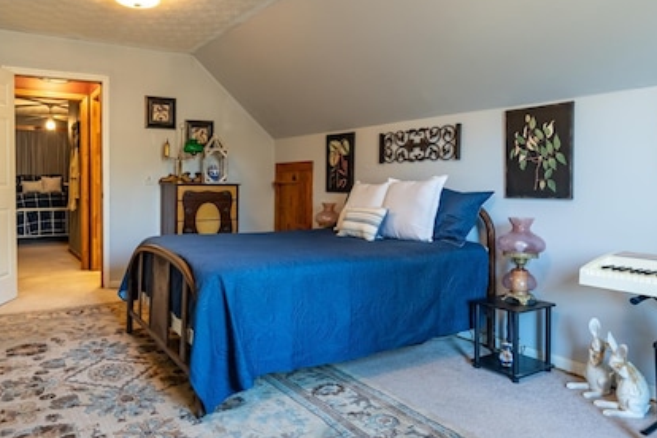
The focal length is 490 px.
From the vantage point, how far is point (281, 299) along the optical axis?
245 cm

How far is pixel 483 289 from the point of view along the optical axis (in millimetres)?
3426

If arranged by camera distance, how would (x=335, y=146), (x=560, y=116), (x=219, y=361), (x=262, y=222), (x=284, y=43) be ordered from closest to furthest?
(x=219, y=361) → (x=560, y=116) → (x=284, y=43) → (x=335, y=146) → (x=262, y=222)

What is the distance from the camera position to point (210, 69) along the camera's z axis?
529 centimetres

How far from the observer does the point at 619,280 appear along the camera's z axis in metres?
2.39

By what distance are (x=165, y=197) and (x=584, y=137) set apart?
12.0 ft

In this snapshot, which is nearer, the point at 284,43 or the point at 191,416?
the point at 191,416

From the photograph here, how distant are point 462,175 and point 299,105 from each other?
1.88m

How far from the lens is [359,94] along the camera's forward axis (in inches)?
168

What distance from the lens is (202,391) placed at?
2.19 metres

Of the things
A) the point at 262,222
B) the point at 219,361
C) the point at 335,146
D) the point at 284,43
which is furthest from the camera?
the point at 262,222

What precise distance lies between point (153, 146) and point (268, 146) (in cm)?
140

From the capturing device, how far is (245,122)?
18.6 feet

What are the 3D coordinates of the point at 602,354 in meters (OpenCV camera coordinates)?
(1.44, 0.73, 2.86)

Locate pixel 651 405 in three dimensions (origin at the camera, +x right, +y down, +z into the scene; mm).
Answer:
(1625, 953, 2756)

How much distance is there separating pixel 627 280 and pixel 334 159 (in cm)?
304

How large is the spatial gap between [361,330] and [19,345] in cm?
225

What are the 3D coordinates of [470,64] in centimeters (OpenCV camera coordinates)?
(90, -101, 337)

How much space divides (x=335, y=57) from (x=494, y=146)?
1.40 metres

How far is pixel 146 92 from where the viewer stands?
500 centimetres

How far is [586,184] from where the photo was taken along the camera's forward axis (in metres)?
3.13

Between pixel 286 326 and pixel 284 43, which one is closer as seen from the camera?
pixel 286 326

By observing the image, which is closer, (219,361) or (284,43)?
(219,361)
